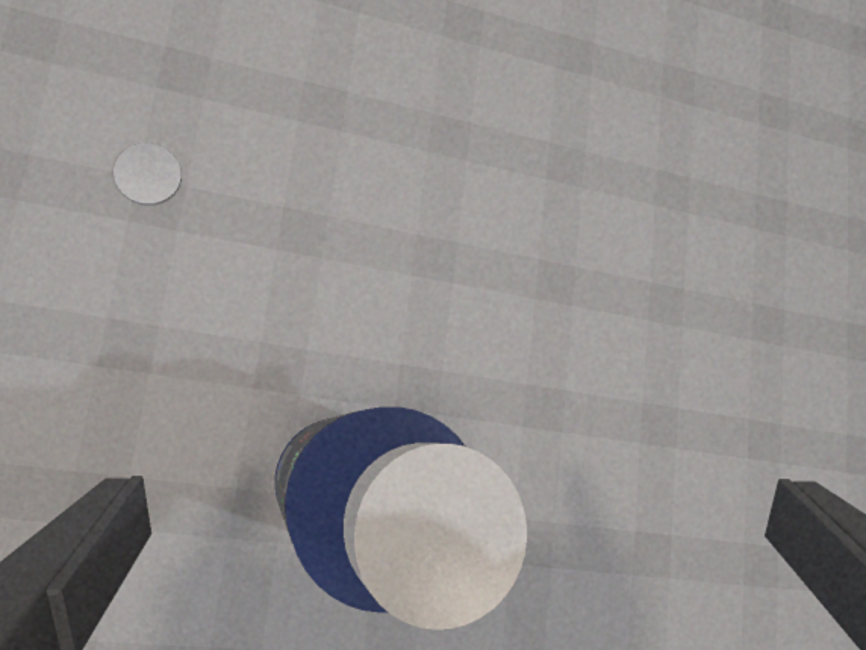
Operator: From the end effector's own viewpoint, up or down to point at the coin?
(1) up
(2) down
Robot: 1
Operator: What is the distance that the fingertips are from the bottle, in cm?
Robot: 1.1 cm
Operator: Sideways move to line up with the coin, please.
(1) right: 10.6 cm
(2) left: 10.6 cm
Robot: 2
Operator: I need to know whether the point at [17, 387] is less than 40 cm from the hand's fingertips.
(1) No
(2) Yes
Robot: 2
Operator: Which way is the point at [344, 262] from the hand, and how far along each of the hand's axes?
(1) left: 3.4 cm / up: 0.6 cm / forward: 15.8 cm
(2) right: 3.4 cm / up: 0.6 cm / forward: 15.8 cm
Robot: 1
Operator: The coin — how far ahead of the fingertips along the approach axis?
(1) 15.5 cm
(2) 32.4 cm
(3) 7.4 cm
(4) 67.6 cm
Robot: 1
